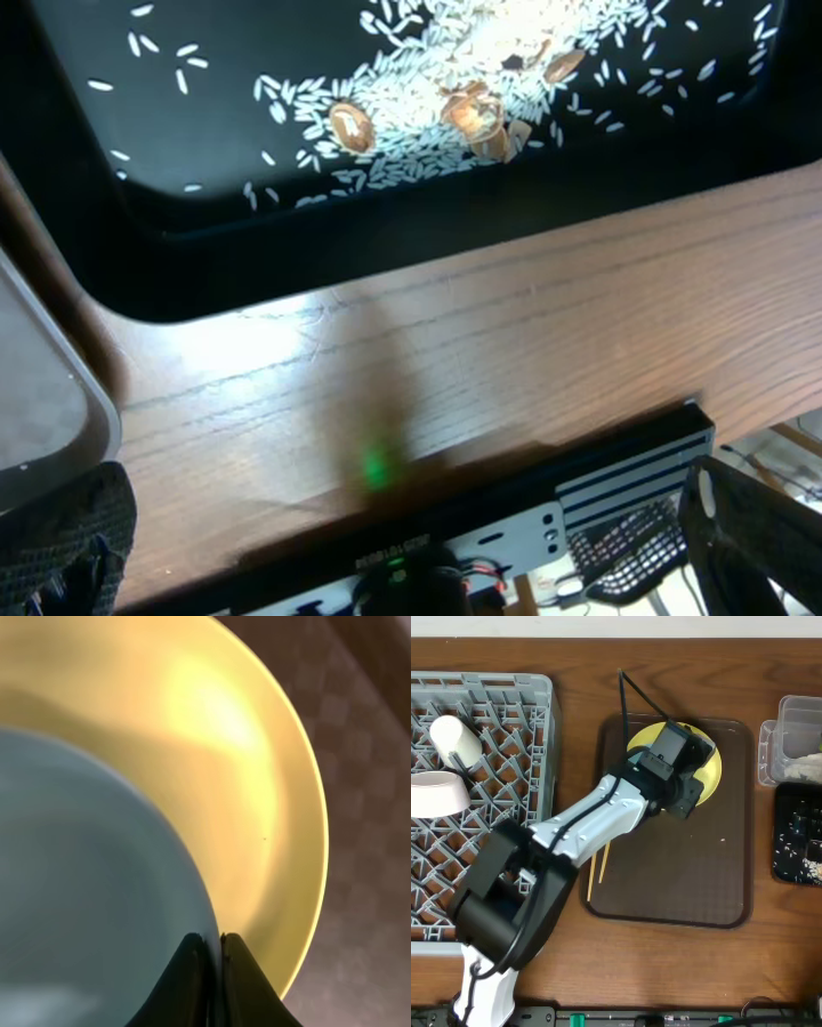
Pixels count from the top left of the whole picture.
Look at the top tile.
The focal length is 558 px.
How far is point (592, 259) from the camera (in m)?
0.257
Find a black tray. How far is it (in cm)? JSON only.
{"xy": [196, 258], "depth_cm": 19.8}
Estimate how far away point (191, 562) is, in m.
0.318
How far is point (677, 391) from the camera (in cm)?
33.3
